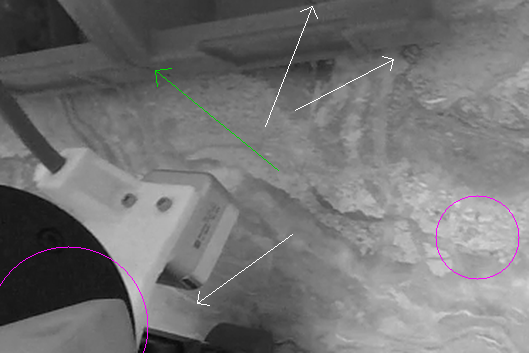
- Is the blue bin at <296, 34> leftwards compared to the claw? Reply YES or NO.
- YES
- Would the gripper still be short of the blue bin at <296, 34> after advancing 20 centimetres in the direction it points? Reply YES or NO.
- NO
